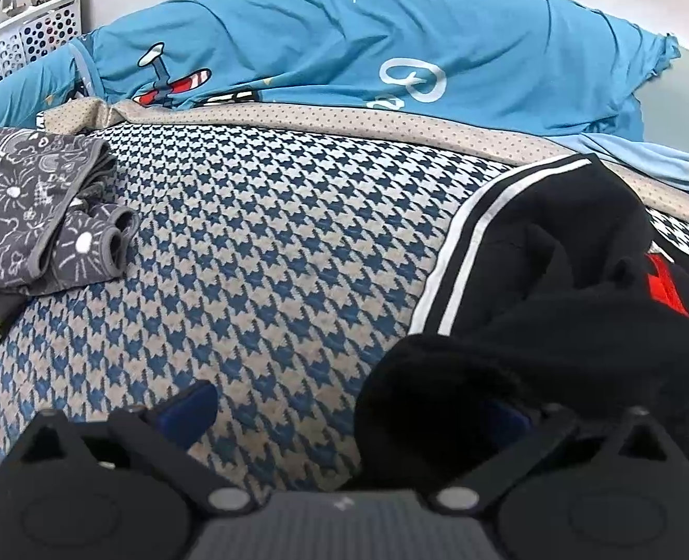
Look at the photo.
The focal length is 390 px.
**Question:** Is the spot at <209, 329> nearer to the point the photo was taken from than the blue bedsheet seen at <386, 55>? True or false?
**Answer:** True

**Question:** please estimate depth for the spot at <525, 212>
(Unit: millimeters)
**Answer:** Around 244 mm

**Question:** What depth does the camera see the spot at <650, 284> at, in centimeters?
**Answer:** Around 14.3 cm

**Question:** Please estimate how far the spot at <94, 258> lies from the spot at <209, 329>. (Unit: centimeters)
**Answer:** Around 11.0 cm

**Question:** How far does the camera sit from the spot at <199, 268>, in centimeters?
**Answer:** Around 27.8 cm

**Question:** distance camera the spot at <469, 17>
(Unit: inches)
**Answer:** Around 12.1 in

